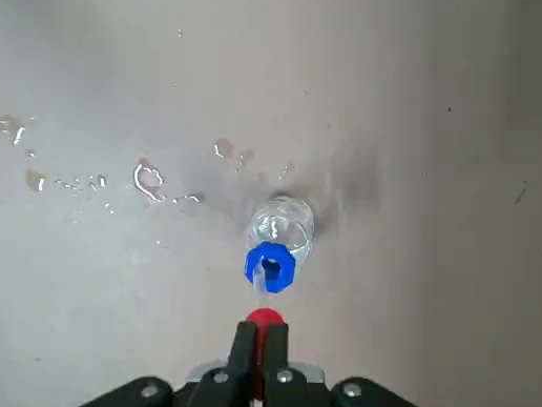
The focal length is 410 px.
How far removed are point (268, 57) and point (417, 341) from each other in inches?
11.95

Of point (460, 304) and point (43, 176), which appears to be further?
point (43, 176)

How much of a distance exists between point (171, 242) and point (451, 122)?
281 millimetres

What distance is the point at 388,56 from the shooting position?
1.090 feet

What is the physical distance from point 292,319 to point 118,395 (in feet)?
1.05

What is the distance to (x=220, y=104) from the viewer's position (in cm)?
36.3

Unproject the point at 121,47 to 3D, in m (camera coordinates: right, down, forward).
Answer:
(-0.133, -0.138, 0.363)

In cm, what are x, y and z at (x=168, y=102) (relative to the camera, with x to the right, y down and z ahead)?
(-9.2, -9.1, 37.0)

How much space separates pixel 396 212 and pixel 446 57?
13.8 cm

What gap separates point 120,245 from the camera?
0.41 metres

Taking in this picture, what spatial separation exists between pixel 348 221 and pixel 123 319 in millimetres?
259

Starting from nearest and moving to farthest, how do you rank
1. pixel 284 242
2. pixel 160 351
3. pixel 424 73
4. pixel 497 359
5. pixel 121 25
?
1. pixel 284 242
2. pixel 424 73
3. pixel 121 25
4. pixel 497 359
5. pixel 160 351

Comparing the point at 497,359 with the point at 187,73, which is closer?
the point at 187,73

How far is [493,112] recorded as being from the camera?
1.088ft

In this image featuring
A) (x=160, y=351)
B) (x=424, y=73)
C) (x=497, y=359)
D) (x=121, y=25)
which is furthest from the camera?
(x=160, y=351)

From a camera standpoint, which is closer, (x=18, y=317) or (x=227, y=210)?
(x=227, y=210)

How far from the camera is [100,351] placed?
45.3cm

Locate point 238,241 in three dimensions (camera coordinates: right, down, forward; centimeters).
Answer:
(-3.0, 3.6, 39.5)

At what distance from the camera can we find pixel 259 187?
0.38 metres

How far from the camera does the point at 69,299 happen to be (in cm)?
44.1

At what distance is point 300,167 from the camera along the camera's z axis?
1.205 ft

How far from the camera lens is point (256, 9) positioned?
0.34 meters

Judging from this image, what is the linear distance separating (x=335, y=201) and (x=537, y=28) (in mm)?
213
